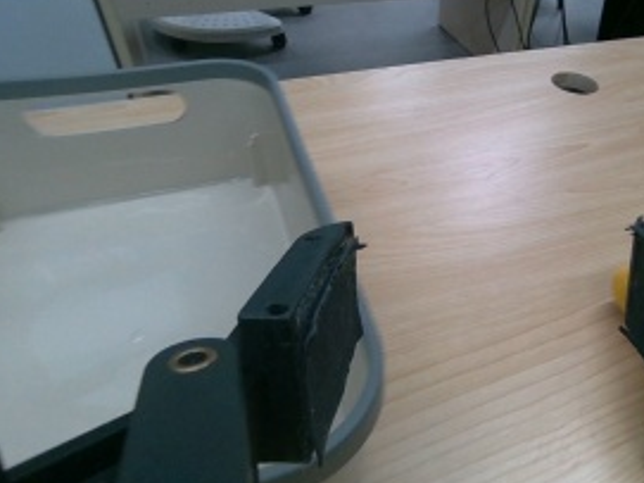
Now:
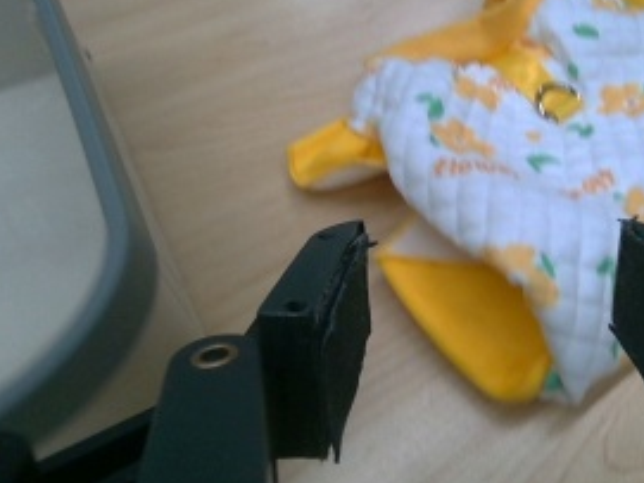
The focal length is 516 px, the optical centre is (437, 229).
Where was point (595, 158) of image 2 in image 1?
out of view
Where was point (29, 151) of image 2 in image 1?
[222, 239]
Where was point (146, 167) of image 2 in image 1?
hidden
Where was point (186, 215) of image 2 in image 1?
hidden
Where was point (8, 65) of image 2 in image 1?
[217, 169]
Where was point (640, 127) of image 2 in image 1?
out of view
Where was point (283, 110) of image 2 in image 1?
[416, 243]
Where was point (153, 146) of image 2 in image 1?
hidden
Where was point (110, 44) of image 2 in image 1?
hidden
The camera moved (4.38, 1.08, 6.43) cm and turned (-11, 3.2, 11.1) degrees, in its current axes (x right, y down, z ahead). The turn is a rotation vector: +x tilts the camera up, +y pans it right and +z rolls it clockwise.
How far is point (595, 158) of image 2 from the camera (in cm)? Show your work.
In image 1: out of view, so can't triangulate
Depth ≈ 21.1 cm
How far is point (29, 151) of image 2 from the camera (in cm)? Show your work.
In image 1: (222, 239)
Lens distortion: small
Without the rotation = (222, 239) rotated by (11, -3.2, -11.1) degrees = (182, 184)
Parallax in x = 182 - 29 = 153 px
Pixels from centre = 182 - 437 = -255 px
Depth = (focal length × move right - pixels from centre × move ahead) / parallax = (516 × 4.38 - (-255) × 6.43) / 153 = (2260.08 - (-1639.65)) / 153 = 3899.73 / 153 = 25.5 cm
